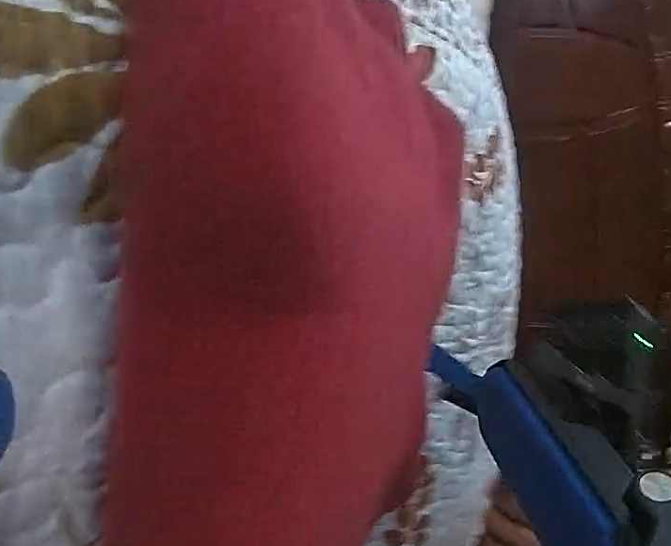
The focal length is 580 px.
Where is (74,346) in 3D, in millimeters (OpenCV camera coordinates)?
(-73, 23, 154)

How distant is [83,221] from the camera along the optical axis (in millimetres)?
156

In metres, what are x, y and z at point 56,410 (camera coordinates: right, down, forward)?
(-0.077, 0.041, 0.148)

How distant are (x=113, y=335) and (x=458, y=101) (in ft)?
1.258

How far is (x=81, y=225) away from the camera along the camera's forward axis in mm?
155

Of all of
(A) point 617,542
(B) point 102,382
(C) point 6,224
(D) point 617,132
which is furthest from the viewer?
(D) point 617,132

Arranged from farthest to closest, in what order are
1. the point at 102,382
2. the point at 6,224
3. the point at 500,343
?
the point at 500,343 > the point at 102,382 > the point at 6,224

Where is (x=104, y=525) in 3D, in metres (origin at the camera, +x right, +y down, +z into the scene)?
(-0.070, 0.084, 0.164)

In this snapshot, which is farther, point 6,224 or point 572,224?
point 572,224

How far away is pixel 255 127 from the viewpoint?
0.147 meters

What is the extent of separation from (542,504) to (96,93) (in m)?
0.163

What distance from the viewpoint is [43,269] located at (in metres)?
0.143

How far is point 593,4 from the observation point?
1014mm

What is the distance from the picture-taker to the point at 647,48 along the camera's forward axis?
97.6 centimetres

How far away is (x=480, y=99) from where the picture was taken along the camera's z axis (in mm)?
500

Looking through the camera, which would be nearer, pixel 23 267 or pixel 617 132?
pixel 23 267

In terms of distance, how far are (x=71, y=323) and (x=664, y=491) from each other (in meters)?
0.148

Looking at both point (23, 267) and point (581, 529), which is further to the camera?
point (23, 267)

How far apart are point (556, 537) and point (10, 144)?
0.154 meters

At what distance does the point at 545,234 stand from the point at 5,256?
3.400 feet

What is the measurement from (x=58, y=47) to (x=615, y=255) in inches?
41.03

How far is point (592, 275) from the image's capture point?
1.011m

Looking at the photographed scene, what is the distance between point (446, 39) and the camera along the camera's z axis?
0.443 metres
